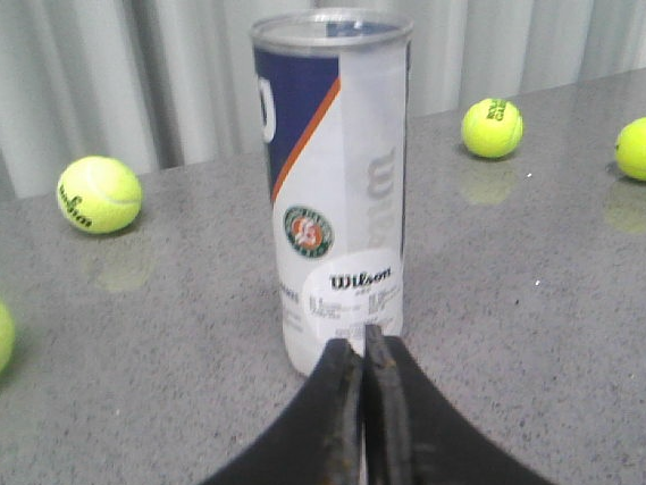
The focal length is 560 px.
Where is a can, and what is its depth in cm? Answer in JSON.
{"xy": [334, 187], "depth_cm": 26.4}
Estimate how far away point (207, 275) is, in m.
0.453
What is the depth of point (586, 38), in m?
0.941
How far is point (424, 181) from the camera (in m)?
0.587
